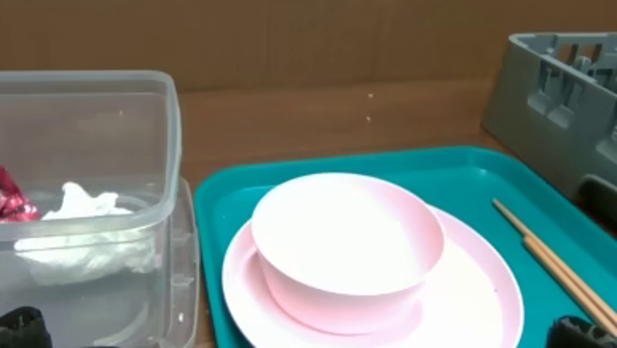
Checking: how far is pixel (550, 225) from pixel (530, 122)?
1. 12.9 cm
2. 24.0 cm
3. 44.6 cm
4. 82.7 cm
1. 12.9 cm

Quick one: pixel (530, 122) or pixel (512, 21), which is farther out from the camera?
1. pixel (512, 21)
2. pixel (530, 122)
1. pixel (512, 21)

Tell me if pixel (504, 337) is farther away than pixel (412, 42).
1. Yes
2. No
2. No

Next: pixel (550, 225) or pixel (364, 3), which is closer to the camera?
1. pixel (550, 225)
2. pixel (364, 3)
1. pixel (550, 225)

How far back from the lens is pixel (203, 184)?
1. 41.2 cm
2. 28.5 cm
1. 41.2 cm

